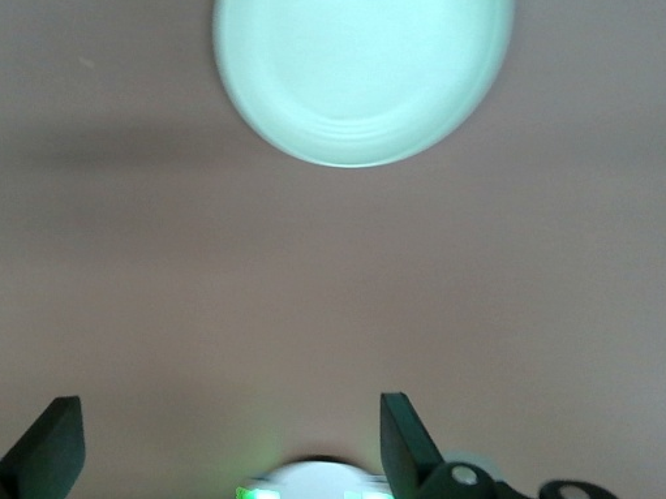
You point straight at the green plate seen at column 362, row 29 after moving 9.4 cm right and 18.6 cm up.
The approach depth from the fingertips to the green plate is about 27.1 cm.
